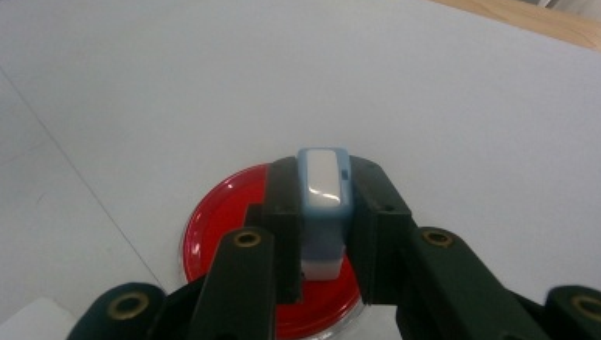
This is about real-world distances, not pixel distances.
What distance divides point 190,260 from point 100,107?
140 millimetres

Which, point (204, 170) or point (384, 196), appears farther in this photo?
point (204, 170)

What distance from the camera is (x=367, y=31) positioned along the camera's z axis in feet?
0.850

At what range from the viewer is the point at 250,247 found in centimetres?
6.8

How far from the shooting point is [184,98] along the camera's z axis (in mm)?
212

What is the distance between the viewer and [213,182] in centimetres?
16.9

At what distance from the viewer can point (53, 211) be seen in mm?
159

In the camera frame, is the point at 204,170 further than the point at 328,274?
Yes

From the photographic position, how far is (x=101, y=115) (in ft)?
0.669

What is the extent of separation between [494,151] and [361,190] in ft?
0.422

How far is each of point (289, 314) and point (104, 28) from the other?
0.280m

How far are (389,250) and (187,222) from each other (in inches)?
4.17

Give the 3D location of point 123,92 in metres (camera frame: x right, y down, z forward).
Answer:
(-0.117, -0.051, 0.218)

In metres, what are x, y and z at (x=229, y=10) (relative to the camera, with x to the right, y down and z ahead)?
(-0.062, -0.139, 0.290)

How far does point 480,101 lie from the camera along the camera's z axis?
0.203m

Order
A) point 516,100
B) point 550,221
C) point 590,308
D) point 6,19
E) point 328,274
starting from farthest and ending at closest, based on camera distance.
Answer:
1. point 6,19
2. point 516,100
3. point 550,221
4. point 328,274
5. point 590,308

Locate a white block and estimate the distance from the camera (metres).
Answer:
(322, 215), 0.086 metres

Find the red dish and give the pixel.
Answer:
(219, 230)

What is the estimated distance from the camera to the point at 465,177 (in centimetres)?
16.6
